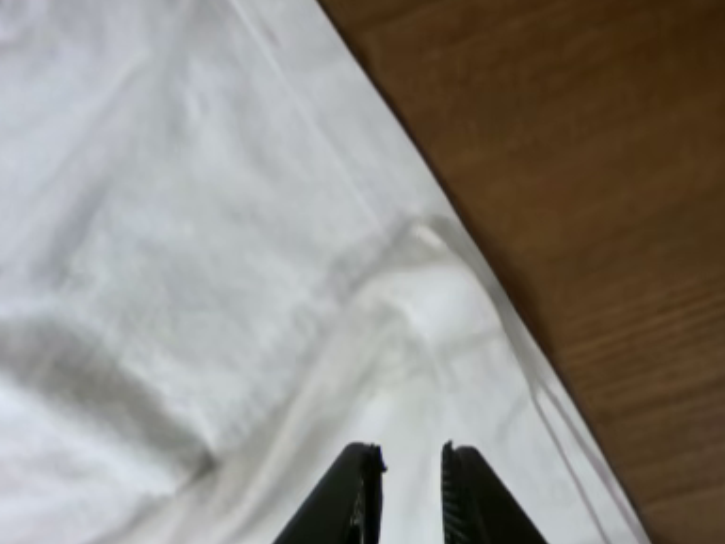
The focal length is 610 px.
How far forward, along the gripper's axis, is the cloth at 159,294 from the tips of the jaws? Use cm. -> Approximately 11.5 centimetres.
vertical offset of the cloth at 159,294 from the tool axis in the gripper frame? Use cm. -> The up/down move of the end effector in its own frame that lines it up with the cloth at 159,294 is 3.2 centimetres down.
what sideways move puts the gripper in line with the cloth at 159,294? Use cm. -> 8.9 centimetres to the left to line up with the cloth at 159,294.
